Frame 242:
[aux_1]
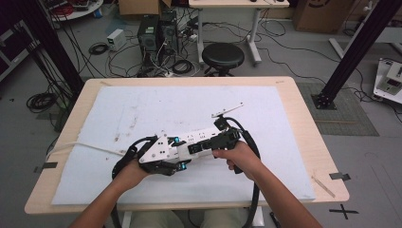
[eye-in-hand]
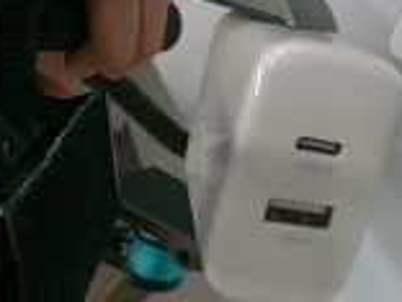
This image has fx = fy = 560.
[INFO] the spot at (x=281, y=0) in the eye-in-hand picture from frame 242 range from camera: 4.2 inches
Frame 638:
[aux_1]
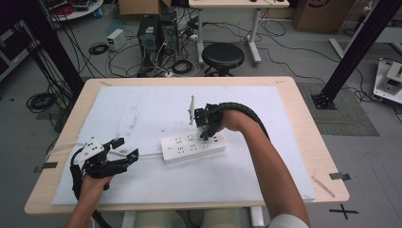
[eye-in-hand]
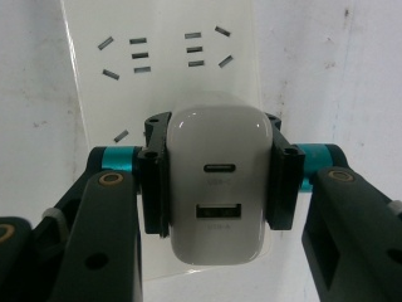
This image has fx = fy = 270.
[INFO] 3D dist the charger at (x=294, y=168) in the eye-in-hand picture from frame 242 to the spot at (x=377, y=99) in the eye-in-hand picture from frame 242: 0.7 inches
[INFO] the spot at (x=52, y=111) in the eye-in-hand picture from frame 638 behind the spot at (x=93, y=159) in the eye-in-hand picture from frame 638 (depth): 2.2 inches
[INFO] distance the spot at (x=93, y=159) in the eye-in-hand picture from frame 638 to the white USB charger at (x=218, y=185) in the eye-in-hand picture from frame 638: 1.7 inches
